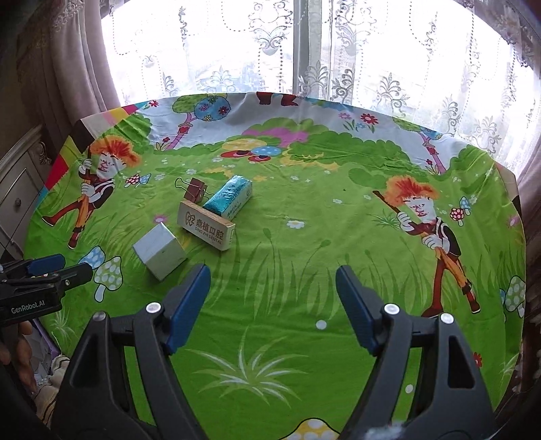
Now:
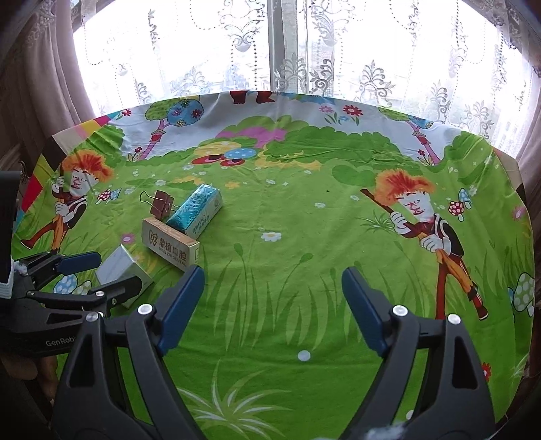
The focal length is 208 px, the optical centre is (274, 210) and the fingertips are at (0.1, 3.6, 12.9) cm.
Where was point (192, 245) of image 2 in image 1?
[229, 226]
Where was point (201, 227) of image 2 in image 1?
[234, 212]
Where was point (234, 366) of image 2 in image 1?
[260, 332]
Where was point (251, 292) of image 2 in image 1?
[278, 269]
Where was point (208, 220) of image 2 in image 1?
[240, 207]
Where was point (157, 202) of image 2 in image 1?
[192, 188]
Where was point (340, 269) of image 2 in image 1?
[352, 256]
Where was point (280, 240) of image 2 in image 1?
[303, 228]
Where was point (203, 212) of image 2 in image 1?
[237, 199]
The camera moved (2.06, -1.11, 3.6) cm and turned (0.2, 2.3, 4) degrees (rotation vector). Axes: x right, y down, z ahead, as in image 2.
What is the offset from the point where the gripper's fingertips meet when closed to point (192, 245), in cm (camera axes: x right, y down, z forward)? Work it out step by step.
Same point in image 1: (229, 226)
Lens distortion: too large to triangulate
Depth ≈ 17.7 cm
Right of the camera ≈ -7.4 cm
Down from the camera ≈ 3.2 cm
Offset = (right, down, depth) − fingertips = (-7.4, 3.2, 17.7) − (0.1, 3.6, 12.9) = (-7.5, -0.4, 4.8) cm
Between the fingers? no
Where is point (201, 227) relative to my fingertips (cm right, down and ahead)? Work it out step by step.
Same point in image 1: (234, 212)
Lens distortion: too large to triangulate
Depth ≈ 22.1 cm
Right of the camera ≈ -8.0 cm
Down from the camera ≈ 2.0 cm
Offset = (right, down, depth) − fingertips = (-8.0, 2.0, 22.1) − (0.1, 3.6, 12.9) = (-8.1, -1.6, 9.2) cm
Between the fingers? no
